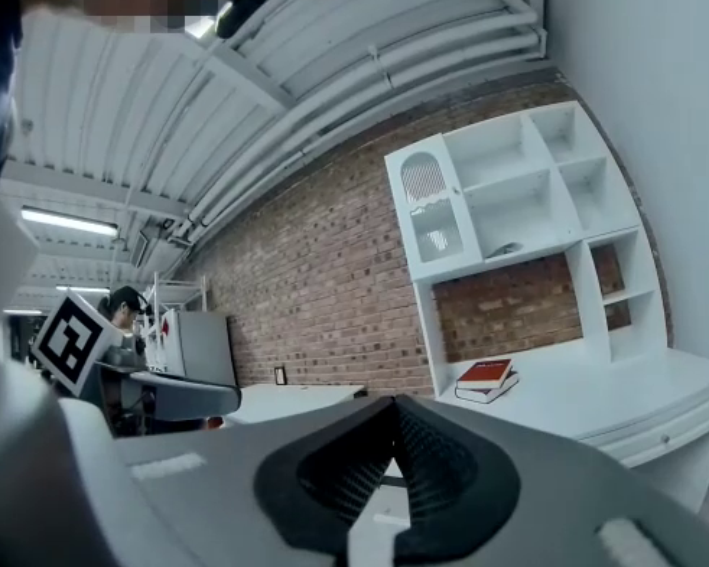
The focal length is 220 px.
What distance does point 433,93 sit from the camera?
1171mm

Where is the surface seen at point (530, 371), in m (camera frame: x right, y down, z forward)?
(0.732, 0.381, 0.702)

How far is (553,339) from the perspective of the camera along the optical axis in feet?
2.511

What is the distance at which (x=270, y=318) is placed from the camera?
186.6 centimetres

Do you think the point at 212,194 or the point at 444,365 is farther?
the point at 212,194

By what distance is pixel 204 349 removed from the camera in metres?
1.944

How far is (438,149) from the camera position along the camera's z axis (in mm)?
844

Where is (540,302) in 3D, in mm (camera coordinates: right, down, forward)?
(886, 89, 817)

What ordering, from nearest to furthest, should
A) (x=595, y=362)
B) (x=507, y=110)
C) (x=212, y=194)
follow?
(x=595, y=362) → (x=507, y=110) → (x=212, y=194)

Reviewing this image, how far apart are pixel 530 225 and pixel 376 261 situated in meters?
0.878

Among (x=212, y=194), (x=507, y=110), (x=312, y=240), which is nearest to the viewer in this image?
(x=507, y=110)

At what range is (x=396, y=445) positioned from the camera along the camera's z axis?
0.093 m

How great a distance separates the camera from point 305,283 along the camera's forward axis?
165.4cm

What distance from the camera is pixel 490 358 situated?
929 millimetres

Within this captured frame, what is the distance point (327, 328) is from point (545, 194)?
148.6 cm

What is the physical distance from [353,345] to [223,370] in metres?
1.553

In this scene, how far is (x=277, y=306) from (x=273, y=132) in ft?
4.349

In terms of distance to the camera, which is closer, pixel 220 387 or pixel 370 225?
pixel 220 387

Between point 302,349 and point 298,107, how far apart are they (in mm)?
1684

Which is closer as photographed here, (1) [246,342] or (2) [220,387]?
(2) [220,387]

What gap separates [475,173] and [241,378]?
2.661 meters

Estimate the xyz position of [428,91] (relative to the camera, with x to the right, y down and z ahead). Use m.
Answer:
(0.445, -1.335, 1.170)

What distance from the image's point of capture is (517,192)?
0.790 meters
